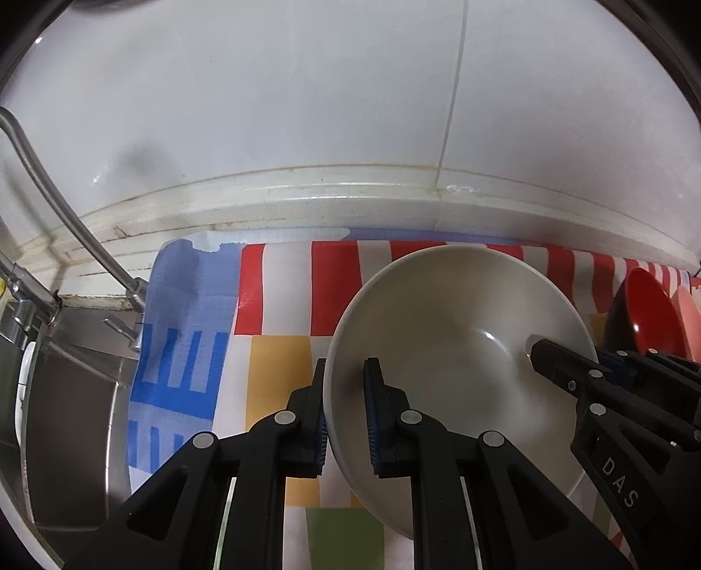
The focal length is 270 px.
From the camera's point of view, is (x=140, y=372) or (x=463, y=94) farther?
(x=140, y=372)

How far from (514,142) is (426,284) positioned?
132 mm

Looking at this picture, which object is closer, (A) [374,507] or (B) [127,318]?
(A) [374,507]

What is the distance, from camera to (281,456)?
0.213 feet

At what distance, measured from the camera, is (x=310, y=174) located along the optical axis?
180 mm

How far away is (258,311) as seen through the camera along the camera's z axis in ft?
0.581

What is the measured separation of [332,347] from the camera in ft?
0.316

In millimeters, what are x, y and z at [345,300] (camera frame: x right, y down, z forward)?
(-1, 1, 180)

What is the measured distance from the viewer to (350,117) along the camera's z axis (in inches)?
5.58

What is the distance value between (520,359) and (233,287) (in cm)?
19.6

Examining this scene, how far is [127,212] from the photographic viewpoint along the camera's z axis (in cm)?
18.8

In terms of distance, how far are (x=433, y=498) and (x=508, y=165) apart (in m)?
0.211

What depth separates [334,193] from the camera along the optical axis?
184 millimetres

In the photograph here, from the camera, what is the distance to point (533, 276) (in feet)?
0.366

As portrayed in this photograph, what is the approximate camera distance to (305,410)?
0.269 feet

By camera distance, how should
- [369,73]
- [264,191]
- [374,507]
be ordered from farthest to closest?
1. [264,191]
2. [369,73]
3. [374,507]

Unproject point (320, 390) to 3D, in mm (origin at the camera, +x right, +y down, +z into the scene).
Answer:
(-9, 32, 90)

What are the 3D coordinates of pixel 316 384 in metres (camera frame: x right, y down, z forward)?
(-0.011, 0.031, 0.093)

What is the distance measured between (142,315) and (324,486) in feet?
0.534

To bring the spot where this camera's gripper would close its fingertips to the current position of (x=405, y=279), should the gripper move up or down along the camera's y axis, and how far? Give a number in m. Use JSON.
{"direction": "up", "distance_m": 0.044}

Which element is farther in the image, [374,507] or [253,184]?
[253,184]

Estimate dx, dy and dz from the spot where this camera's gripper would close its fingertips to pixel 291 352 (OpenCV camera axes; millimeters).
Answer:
(-35, -1, 35)

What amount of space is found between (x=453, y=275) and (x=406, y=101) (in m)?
0.110

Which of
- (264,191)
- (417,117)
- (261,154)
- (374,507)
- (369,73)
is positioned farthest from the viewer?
(264,191)

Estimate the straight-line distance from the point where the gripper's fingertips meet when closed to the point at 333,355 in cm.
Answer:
3.9

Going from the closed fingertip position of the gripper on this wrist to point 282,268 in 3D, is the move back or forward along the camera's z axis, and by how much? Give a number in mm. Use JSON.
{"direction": "forward", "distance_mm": 54}
